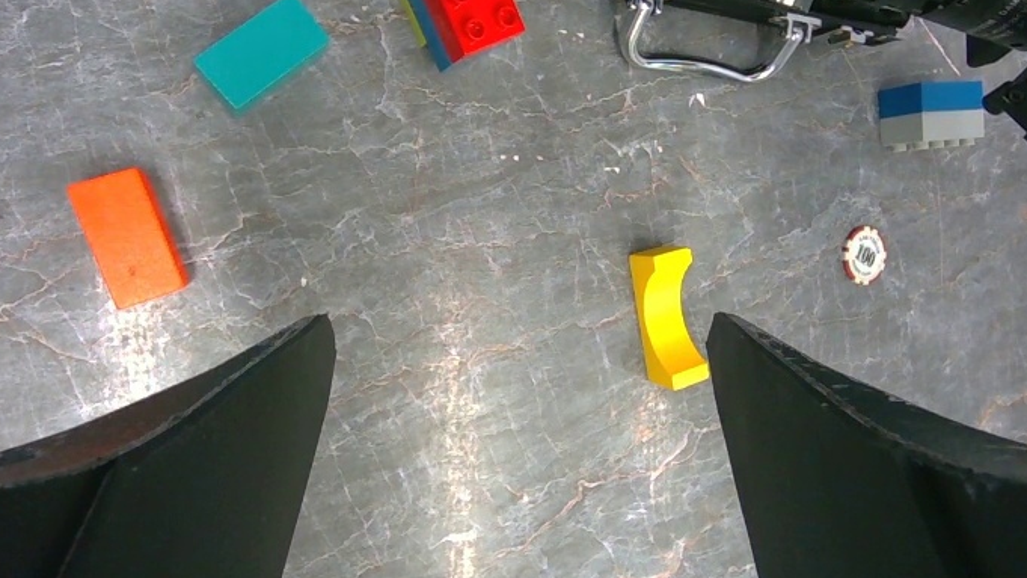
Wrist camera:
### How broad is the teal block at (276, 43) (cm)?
Probably around 2.6 centimeters.

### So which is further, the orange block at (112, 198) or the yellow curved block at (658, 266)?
Farther: the yellow curved block

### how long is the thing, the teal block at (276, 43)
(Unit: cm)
5.0 centimeters end to end.

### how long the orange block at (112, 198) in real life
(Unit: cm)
close to 5.0 centimeters

